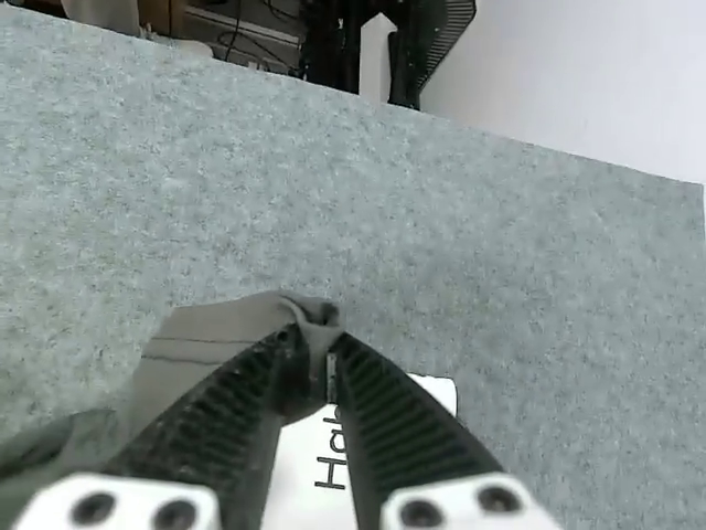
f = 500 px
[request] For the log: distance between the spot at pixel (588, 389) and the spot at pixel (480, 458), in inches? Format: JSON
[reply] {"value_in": 12.9}
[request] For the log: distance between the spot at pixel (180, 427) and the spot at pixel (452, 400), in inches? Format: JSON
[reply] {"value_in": 9.6}
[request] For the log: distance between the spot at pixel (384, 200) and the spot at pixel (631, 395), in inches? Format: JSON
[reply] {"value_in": 9.3}
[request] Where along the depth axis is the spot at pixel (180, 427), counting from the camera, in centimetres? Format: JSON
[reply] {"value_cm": 9.2}
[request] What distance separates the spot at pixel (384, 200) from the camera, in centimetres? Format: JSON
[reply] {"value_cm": 36.9}
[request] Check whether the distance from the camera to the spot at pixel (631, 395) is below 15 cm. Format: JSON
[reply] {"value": false}
